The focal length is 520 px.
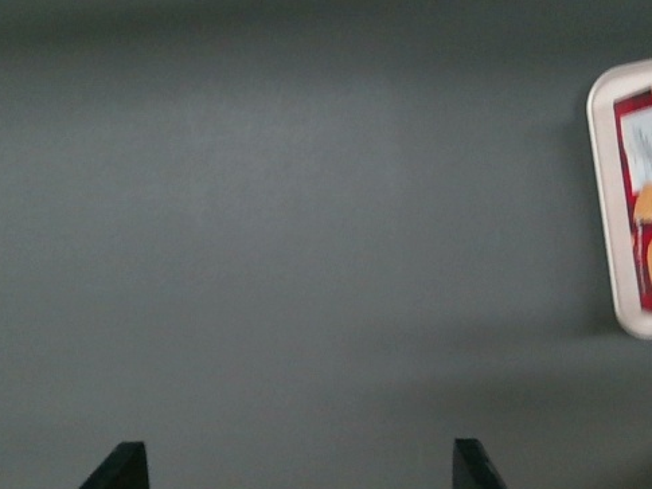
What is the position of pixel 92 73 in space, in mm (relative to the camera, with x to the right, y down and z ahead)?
(-247, -180, 564)

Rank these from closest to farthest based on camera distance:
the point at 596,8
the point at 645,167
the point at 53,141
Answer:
the point at 645,167 < the point at 596,8 < the point at 53,141

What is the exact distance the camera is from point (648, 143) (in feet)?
1.554

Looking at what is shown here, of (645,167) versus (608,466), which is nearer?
(645,167)

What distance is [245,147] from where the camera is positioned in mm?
552

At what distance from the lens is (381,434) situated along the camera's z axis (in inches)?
21.76

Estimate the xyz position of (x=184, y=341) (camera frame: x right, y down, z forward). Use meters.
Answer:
(-0.155, 0.107, 0.569)

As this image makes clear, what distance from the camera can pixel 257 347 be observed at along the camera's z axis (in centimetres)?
56.1

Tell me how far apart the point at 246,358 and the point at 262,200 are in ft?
0.560

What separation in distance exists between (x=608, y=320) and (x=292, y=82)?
40.6 cm

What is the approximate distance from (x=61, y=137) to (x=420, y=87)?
0.384m

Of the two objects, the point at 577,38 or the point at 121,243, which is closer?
the point at 577,38

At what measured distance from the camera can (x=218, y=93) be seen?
21.74 inches

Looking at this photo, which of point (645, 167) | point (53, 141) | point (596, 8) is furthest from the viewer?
point (53, 141)

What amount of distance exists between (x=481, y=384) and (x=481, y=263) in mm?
129

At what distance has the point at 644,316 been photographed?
1.694ft

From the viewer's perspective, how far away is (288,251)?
553 mm

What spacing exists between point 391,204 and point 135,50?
31.2cm

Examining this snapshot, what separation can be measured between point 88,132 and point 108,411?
1.015 feet

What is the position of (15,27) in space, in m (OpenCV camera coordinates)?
(-0.328, -0.229, 0.569)

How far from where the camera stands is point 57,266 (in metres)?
0.578

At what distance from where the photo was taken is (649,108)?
462mm

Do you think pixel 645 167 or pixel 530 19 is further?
pixel 530 19
